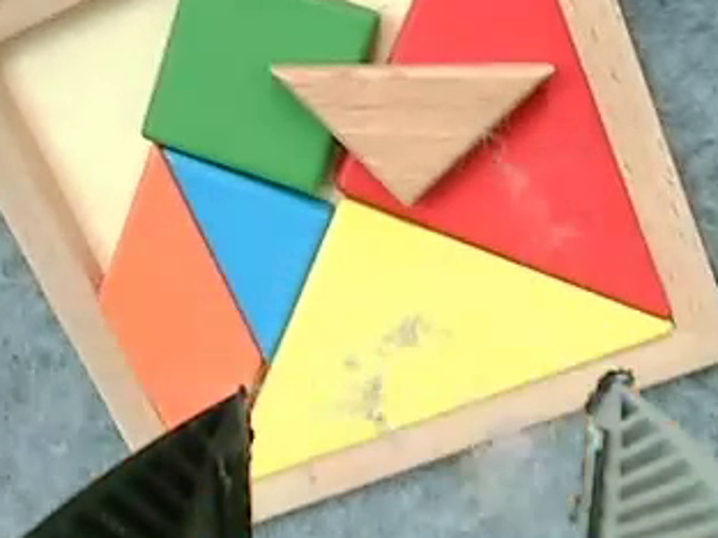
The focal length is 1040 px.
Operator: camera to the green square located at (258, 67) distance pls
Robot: 187 mm
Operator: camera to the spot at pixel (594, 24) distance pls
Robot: 184 mm
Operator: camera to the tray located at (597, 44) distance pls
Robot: 185 mm
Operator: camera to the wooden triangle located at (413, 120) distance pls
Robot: 181 mm
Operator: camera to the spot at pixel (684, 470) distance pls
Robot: 109 mm
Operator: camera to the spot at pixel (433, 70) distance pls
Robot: 180 mm
